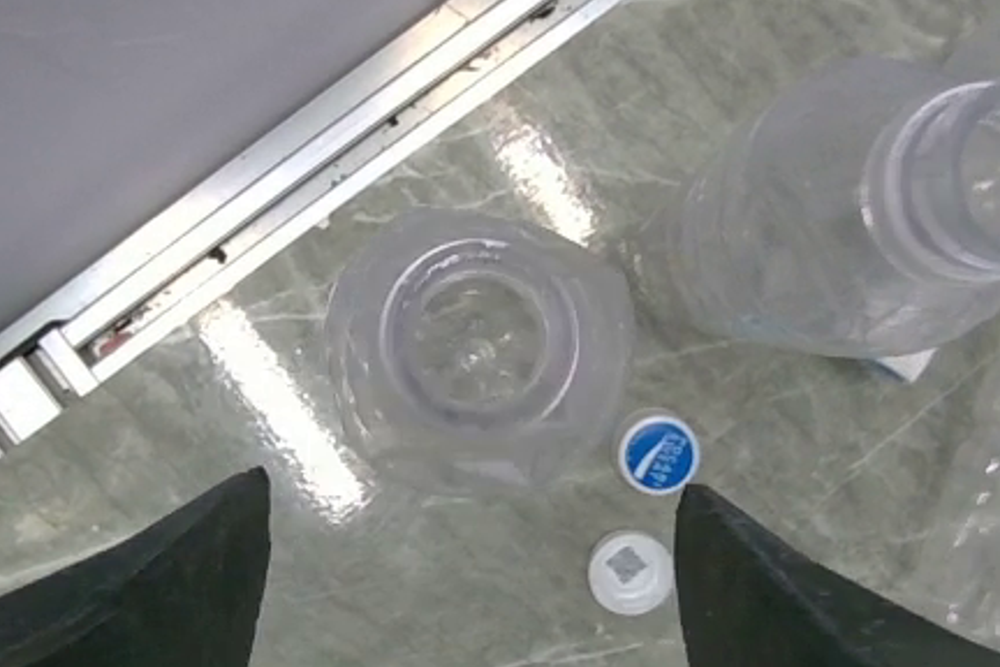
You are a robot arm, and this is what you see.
With respect to the fingertips, the uncapped bottle at (815, 258) shows up on the right side of the frame.
the depth move for the end-on bottle at (475, 350) to reach the uncapped bottle at (815, 258), relative to the camera, is closer
Since the opened bottle at (862, 223) won't move, the end-on bottle at (475, 350) must go to the right in the image to meet it.
Pushing the opened bottle at (862, 223) to the end-on bottle at (475, 350) moves it, in depth from the camera, farther
